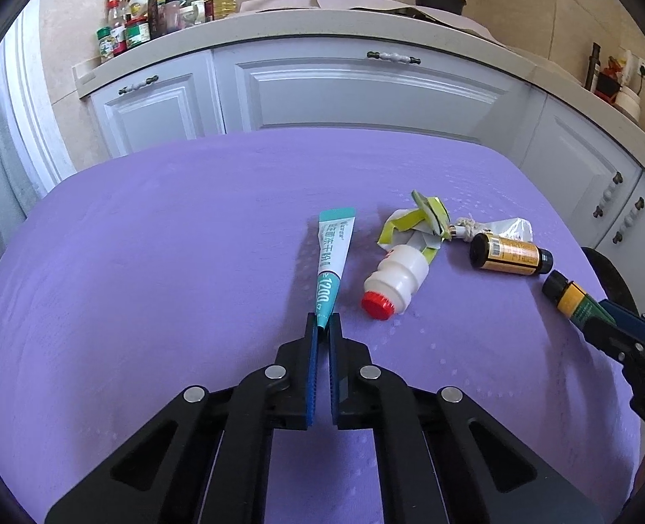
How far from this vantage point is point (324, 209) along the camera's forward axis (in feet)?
0.620

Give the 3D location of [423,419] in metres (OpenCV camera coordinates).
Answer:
(0.030, 0.048, 0.064)

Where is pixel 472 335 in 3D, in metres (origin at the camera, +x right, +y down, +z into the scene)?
(0.084, 0.041, 0.125)

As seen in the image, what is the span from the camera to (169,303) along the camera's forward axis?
0.137 metres

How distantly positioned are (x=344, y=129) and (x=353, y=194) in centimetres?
13.4

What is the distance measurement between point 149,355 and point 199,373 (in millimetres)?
35

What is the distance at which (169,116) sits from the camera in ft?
1.569

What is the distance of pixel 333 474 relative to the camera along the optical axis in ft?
0.276

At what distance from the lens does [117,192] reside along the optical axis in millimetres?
218

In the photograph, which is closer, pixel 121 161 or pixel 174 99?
pixel 121 161

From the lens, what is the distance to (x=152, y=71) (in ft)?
1.236

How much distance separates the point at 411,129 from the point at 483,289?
0.555m

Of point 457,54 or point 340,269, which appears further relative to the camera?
point 457,54

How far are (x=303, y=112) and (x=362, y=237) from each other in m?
0.490

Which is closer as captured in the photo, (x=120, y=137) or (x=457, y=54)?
(x=457, y=54)

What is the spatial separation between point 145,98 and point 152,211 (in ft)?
1.658

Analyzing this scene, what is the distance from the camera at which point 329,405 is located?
10.5 cm

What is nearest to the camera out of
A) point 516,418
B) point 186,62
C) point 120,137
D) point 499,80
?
point 516,418

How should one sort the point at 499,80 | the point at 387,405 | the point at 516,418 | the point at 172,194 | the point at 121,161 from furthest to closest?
the point at 499,80 > the point at 121,161 > the point at 172,194 > the point at 516,418 > the point at 387,405

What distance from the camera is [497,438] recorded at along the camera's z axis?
45 mm

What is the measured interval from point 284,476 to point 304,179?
209 mm

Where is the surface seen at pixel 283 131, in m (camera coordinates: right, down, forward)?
(-0.047, -0.154, 0.280)

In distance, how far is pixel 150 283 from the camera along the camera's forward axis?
14.5 centimetres
